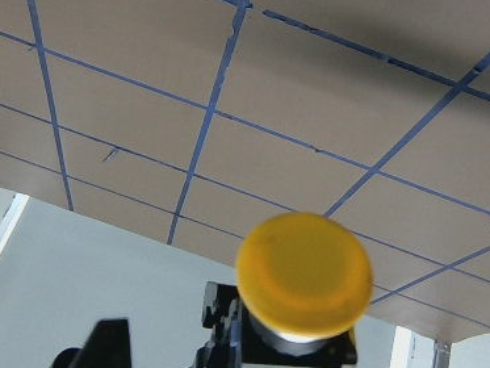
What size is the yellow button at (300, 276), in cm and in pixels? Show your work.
True size: about 4.0 cm
Edge pixels: (237, 276), (371, 276)
Size in the image = 371 - 237 = 134 px
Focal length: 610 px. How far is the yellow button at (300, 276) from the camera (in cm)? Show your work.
Depth = focal length * true size / size in the image = 610 * 4.0 / 134 = 18.2 cm
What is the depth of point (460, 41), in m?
0.58
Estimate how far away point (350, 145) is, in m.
0.80
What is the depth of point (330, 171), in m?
0.89
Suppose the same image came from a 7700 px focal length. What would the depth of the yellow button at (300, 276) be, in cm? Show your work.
Depth = focal length * true size / size in the image = 7700 * 4.0 / 134 = 229.9 cm
